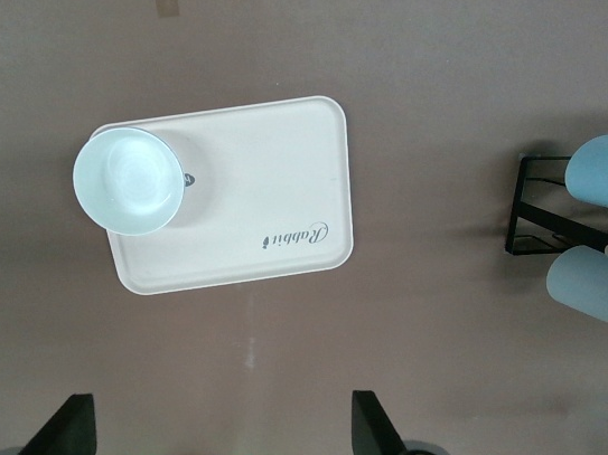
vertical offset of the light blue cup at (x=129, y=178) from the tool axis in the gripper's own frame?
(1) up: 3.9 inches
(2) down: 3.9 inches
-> 1
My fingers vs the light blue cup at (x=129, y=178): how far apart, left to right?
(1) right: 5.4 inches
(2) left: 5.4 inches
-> 2
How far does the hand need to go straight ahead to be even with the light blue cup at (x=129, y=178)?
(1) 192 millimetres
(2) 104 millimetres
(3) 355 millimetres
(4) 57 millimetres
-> 3
